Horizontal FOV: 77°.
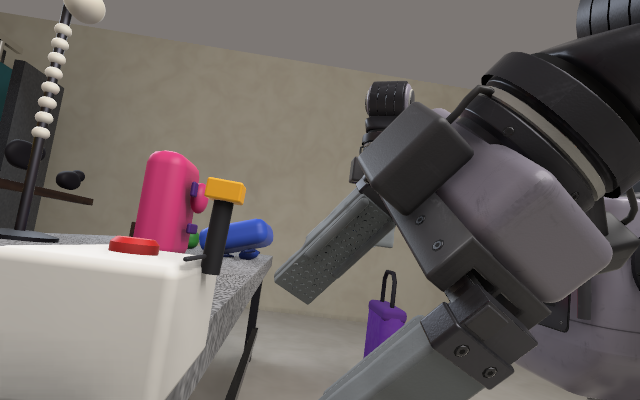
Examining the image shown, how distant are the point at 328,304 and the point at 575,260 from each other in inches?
209.99

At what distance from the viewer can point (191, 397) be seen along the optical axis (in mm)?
2198

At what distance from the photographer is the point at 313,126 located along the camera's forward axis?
18.135ft

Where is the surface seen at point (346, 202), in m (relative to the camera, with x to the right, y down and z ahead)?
(0.015, 0.001, 0.230)

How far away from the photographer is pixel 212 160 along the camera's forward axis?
5.364m

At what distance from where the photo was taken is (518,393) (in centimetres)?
306.7

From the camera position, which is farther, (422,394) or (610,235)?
(610,235)

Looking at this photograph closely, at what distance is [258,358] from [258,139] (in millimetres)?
3131

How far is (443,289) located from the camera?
0.132 m

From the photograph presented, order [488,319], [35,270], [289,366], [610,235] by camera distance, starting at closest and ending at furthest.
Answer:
[488,319]
[610,235]
[35,270]
[289,366]

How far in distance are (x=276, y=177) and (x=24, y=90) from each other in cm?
283.5

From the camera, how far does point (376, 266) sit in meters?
5.398

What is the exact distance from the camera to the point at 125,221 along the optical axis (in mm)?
5189

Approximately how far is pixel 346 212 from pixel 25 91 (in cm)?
487.0

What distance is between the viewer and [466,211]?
0.134 meters

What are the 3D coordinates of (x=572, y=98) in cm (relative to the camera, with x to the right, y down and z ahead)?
(8.2, -3.3, 13.1)

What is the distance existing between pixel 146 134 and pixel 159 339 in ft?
18.445

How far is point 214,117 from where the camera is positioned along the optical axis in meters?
5.427

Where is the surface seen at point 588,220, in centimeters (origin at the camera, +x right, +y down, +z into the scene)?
(8.6, 0.7, 12.9)

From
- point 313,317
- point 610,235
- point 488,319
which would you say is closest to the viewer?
point 488,319

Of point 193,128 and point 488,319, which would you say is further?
point 193,128

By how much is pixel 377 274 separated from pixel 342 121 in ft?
6.984

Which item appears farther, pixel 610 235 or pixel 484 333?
pixel 610 235
